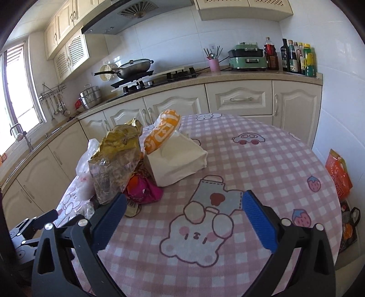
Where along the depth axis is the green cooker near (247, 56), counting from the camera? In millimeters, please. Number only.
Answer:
650
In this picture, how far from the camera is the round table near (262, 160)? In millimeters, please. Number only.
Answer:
212
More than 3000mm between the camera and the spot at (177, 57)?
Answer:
no
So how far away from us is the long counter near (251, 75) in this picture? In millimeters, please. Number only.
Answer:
626
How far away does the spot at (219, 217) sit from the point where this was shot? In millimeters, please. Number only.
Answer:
153
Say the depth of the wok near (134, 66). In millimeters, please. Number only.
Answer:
935
